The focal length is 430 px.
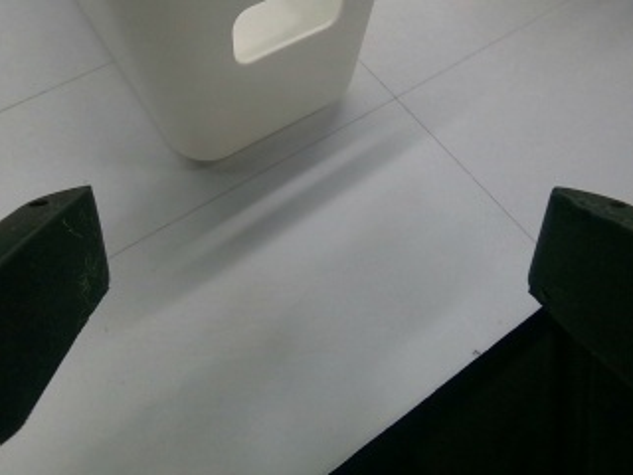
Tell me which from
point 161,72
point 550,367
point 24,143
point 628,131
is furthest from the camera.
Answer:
point 628,131

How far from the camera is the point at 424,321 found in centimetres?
16.2

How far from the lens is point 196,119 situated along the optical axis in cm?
14.9

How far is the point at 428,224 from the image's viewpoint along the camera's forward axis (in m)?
0.178

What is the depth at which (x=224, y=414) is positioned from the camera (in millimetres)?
143

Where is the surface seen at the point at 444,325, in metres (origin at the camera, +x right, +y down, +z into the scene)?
(0.047, 0.033, 0.162)

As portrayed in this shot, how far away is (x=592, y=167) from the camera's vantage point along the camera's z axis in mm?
196

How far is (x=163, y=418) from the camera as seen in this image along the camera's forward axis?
0.141 metres

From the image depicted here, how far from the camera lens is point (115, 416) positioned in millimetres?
140

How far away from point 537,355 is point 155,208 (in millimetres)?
156

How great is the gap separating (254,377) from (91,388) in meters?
0.056

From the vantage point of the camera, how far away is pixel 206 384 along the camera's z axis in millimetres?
147

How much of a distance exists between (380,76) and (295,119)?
0.174 feet

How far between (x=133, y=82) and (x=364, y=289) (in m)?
0.128

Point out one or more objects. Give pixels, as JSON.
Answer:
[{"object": "handle cutout", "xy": [281, 26]}]

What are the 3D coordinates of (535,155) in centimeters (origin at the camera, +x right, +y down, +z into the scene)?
(9.7, -3.7, 19.7)

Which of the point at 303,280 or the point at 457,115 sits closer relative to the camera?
the point at 303,280

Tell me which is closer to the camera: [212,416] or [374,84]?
[212,416]
